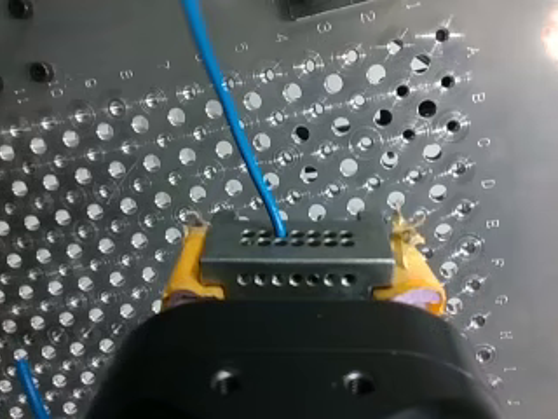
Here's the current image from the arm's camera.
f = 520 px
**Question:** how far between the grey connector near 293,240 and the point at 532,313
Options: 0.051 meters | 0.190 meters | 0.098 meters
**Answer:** 0.190 meters

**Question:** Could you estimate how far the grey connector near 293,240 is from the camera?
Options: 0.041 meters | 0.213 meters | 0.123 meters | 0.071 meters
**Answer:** 0.123 meters

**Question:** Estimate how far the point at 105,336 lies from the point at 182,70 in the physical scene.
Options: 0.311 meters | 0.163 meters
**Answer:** 0.163 meters

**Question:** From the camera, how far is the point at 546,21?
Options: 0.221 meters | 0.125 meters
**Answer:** 0.221 meters

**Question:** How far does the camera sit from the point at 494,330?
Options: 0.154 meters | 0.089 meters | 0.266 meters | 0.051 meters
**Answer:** 0.266 meters

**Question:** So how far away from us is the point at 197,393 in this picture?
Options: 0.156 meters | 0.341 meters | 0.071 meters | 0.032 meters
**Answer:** 0.071 meters

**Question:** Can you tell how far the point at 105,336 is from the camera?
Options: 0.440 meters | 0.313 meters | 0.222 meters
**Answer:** 0.313 meters

